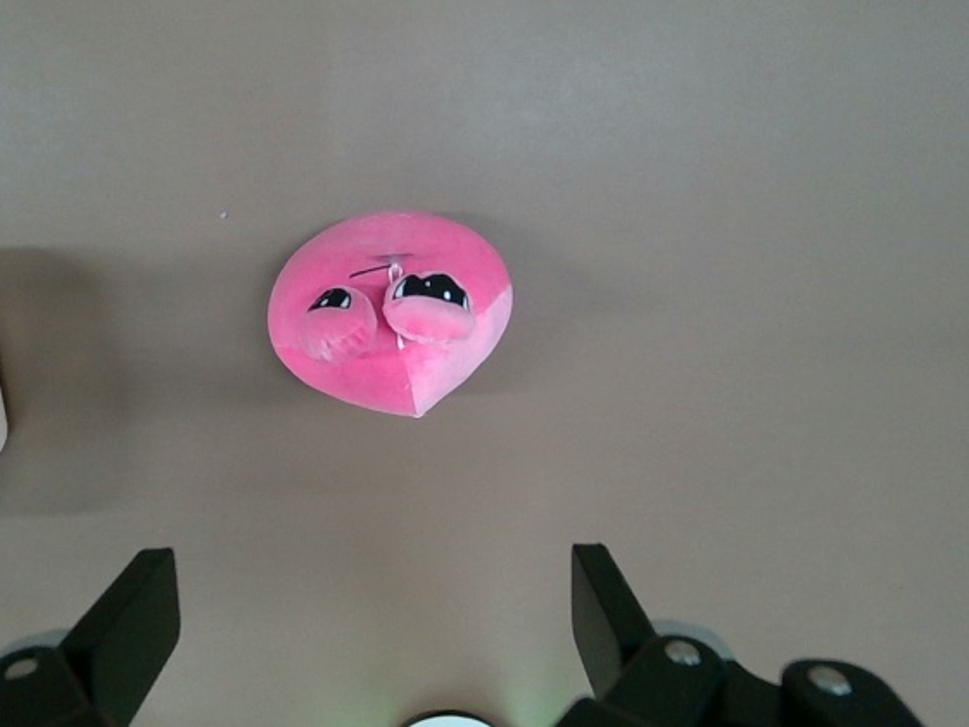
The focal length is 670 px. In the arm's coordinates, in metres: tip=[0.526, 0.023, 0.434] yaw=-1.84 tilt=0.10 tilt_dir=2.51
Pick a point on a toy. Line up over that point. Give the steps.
Toy: pixel (391, 304)
Going straight down, the gripper lands at: (413, 327)
Error right in the image ≈ -0.014 m
Error up in the image ≈ 0.012 m
Image right, in the arm's axes = (cos(yaw), sin(yaw)) = (cos(-1.84), sin(-1.84)) = (-0.266, -0.964)
Image up, in the arm's axes = (-sin(yaw), cos(yaw)) = (0.964, -0.266)
Move = error right · image right + error up · image up = -0.014 · (-0.266, -0.964) + 0.012 · (0.964, -0.266) = (0.015, 0.010) m
Goal = tip + move = (0.526, 0.023) + (0.015, 0.010) = (0.541, 0.033) m
Distance to move = √(0.015² + 0.010²) = 0.018 m
Lined up already (within 0.02 m)? 0.018 < 0.02, so yes
